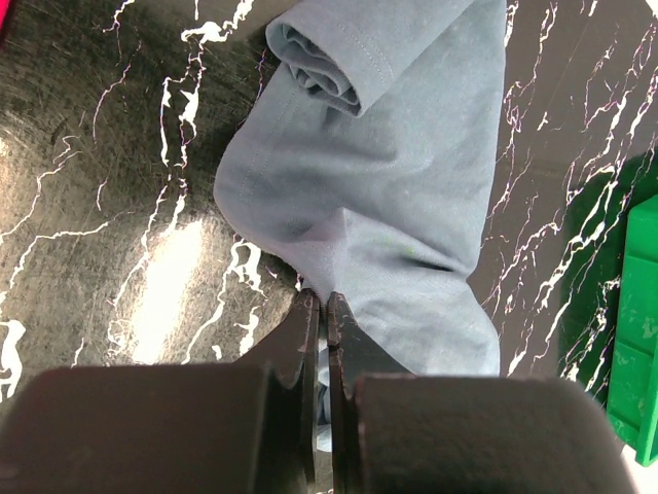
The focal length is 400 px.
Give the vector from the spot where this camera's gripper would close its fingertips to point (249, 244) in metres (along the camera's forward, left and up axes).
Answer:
(0.101, 0.049, 0.023)

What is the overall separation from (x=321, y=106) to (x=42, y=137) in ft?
0.46

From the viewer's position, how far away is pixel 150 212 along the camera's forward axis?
0.719 ft

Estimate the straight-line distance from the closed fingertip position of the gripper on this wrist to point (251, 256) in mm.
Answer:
116

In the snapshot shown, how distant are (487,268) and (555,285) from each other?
0.11 meters

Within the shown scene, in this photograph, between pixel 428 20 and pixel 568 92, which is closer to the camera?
pixel 428 20

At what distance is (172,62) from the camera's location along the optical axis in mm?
202

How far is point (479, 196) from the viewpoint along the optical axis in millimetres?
279

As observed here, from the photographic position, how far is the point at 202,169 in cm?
22.4

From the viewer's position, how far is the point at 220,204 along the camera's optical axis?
0.21m

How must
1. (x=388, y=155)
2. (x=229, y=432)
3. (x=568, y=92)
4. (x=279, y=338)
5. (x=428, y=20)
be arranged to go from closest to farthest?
(x=229, y=432) → (x=279, y=338) → (x=428, y=20) → (x=388, y=155) → (x=568, y=92)

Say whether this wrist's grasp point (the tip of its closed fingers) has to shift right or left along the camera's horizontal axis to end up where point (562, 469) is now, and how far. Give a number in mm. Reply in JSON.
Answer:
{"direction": "right", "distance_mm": 19}

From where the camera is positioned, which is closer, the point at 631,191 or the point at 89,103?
the point at 89,103

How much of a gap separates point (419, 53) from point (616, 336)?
0.47 meters

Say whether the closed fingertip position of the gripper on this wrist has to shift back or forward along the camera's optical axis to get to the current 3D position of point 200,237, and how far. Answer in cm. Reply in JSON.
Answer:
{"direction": "forward", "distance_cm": 8.6}

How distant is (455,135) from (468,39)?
0.183 ft

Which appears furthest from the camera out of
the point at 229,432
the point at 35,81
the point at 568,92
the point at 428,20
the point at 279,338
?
the point at 568,92

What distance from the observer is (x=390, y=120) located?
0.24 meters

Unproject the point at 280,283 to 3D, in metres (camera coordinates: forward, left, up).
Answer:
(0.269, 0.034, -0.022)

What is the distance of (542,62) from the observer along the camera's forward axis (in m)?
0.31

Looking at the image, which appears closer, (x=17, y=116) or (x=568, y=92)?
(x=17, y=116)

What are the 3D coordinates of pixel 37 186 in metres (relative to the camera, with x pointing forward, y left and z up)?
(0.193, 0.142, 0.031)

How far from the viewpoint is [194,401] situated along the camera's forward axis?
0.105 ft

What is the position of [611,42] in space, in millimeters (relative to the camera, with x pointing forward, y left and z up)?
(338, -239, 177)

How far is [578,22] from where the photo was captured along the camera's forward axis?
315mm

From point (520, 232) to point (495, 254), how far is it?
0.03 meters

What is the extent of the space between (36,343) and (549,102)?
39.8cm
